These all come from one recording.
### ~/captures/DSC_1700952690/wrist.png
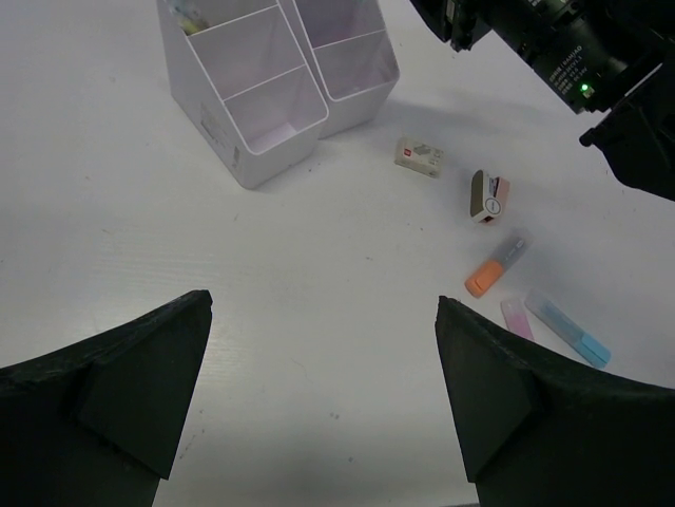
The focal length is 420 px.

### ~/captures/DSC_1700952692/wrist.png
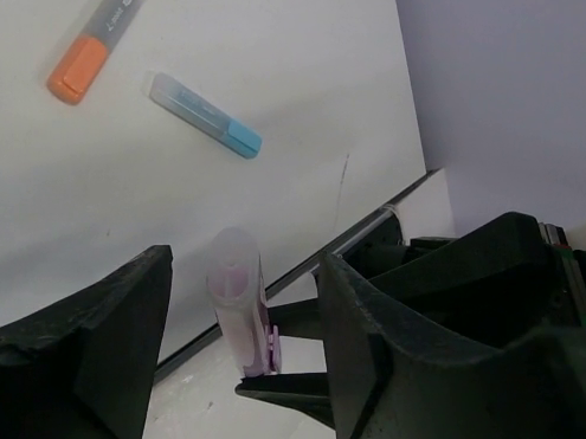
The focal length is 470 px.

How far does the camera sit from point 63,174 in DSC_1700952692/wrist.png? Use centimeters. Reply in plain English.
Approximately 29.8cm.
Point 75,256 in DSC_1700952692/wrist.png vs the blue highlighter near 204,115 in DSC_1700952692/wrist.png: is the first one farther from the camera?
No
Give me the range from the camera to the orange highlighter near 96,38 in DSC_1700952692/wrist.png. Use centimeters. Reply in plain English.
30.3cm.
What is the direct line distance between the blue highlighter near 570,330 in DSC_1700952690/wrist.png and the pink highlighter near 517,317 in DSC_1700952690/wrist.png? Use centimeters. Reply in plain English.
roughly 6.5cm
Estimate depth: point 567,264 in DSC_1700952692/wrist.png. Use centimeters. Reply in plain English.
Its depth is about 16.1cm.
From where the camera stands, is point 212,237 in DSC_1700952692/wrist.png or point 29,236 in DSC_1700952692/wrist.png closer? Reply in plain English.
Point 29,236 in DSC_1700952692/wrist.png, it seems.
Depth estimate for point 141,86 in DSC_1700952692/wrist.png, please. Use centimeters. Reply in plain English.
Roughly 34.5cm from the viewpoint.
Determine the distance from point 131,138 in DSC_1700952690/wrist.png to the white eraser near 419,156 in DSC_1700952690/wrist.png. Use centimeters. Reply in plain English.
The distance is about 30.9cm.
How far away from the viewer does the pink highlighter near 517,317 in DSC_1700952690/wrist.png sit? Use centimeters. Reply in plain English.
Around 46.9cm.
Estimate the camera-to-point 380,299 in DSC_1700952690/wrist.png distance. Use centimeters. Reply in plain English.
Roughly 43.0cm.
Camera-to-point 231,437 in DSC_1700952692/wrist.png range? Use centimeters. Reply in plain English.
40.8cm, roughly.
